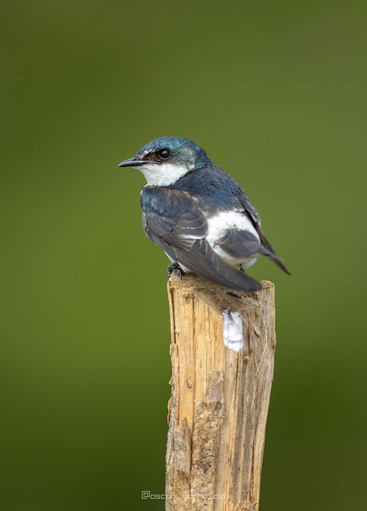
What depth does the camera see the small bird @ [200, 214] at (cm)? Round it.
33 cm from the camera.

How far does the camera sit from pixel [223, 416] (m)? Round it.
0.28 m, roughly.

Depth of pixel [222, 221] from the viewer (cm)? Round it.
33 cm from the camera.

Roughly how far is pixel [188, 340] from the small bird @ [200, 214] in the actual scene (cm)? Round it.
Just about 6 cm.

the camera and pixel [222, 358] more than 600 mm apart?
no

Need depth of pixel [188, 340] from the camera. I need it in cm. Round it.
Maybe 30 cm.

